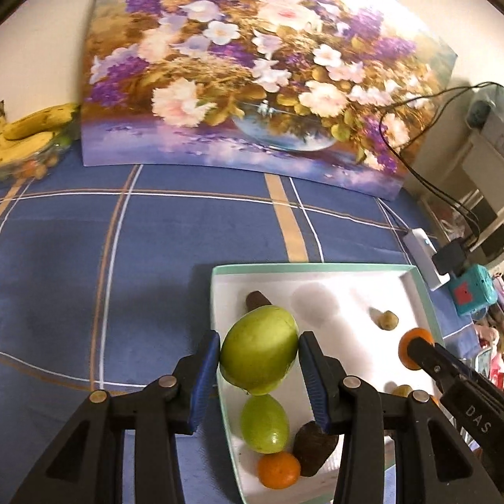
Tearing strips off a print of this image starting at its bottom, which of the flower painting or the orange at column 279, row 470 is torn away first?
the orange

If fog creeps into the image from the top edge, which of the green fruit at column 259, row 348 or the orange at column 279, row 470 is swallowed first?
the green fruit

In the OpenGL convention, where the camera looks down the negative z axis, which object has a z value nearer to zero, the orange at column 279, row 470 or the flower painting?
the orange

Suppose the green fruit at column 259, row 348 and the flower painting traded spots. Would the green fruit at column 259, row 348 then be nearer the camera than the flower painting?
no

